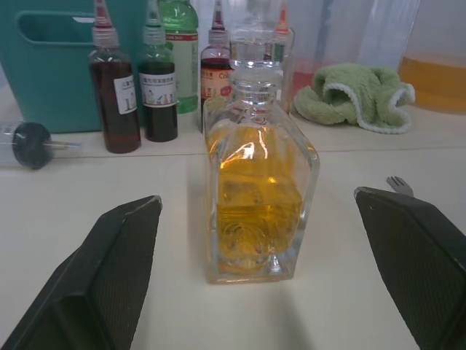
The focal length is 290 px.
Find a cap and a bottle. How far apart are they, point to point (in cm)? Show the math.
Cap: at (104, 33), depth ≈ 25.1 cm
Bottle: at (111, 69), depth ≈ 25.7 cm
Gap across the image ≈ 3.0 cm
Depth gap = 25.7 - 25.1 = 0.6 cm
Distance = sqrt(gap across the image^2 + depth gap^2) = sqrt(3.0^2 + 0.6^2) = 3.1 cm
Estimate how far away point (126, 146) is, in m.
0.293
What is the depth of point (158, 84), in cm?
29.3
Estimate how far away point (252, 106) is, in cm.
15.3
